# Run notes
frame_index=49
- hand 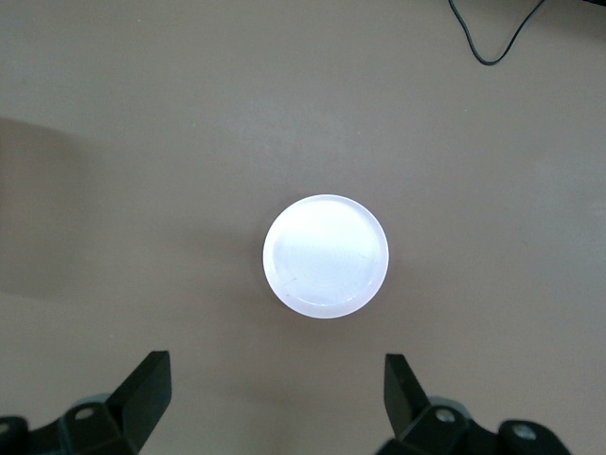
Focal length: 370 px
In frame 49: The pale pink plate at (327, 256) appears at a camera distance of 54.7 centimeters.
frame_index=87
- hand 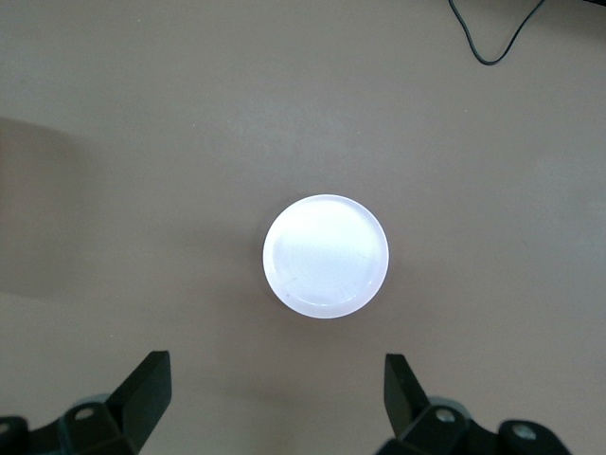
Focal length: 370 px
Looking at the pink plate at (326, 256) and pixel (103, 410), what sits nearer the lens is pixel (103, 410).
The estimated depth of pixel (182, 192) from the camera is 54.0 centimeters.
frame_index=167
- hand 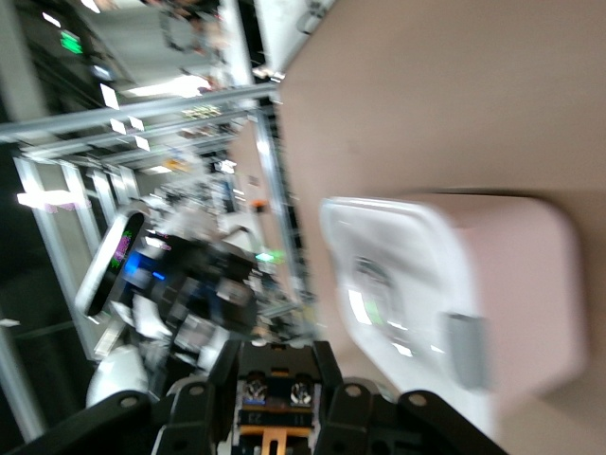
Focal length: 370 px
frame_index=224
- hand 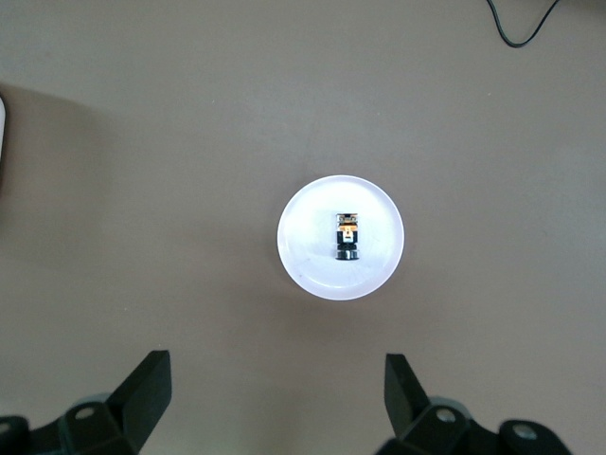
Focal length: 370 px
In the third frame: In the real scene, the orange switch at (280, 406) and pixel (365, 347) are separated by 41.8 centimeters, point to point.
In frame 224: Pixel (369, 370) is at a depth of 57.6 centimeters.
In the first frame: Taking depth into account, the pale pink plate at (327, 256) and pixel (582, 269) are 40.0 centimeters apart.
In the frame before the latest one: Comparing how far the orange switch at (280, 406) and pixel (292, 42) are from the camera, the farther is pixel (292, 42).
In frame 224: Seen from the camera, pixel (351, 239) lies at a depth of 52.0 centimeters.
